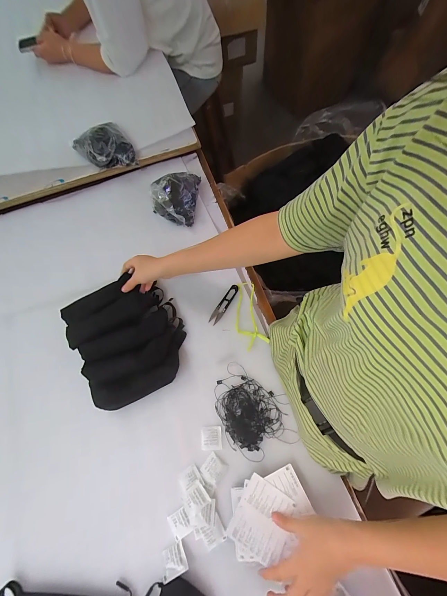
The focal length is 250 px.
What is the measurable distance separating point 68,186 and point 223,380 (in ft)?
2.211

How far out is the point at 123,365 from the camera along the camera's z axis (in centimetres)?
50.6

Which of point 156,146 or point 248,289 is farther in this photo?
point 156,146

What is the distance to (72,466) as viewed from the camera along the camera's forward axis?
1.722 feet

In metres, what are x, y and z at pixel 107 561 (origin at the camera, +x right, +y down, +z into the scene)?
(-0.205, 0.465, 0.449)

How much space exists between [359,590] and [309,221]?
0.637 m

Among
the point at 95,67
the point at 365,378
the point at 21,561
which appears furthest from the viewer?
the point at 95,67

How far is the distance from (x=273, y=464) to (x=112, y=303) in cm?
44.7

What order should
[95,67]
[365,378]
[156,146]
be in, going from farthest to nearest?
[95,67], [156,146], [365,378]

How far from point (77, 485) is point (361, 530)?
1.687 feet

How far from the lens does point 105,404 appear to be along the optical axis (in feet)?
1.644

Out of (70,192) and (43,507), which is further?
(70,192)

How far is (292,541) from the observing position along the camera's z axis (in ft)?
1.364

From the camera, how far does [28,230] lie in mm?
717

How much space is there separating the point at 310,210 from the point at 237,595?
0.604 meters

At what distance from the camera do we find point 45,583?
1.426 feet

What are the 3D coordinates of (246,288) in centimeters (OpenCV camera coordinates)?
(5.2, -2.1, 58.5)

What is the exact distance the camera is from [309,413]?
1.248 ft

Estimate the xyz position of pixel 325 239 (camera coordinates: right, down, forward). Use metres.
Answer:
(0.132, -0.075, 0.327)

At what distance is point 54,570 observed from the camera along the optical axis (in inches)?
17.46

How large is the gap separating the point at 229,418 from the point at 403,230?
441 millimetres

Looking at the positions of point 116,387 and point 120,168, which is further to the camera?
point 120,168

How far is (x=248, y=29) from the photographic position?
4.327ft
